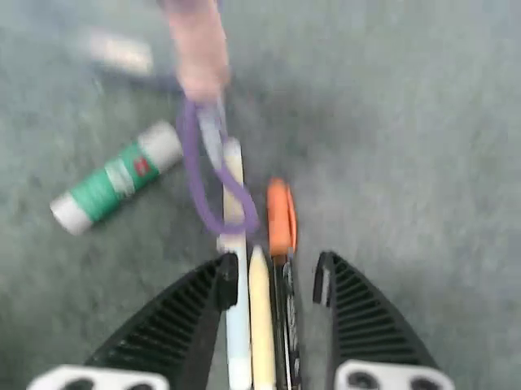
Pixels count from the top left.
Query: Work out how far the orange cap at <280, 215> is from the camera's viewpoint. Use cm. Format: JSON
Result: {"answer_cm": 21}
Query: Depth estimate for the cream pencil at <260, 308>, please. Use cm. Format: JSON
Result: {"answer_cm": 19}
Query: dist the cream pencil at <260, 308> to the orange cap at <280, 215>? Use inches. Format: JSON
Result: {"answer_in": 2}
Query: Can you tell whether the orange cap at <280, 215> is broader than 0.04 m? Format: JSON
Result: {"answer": false}
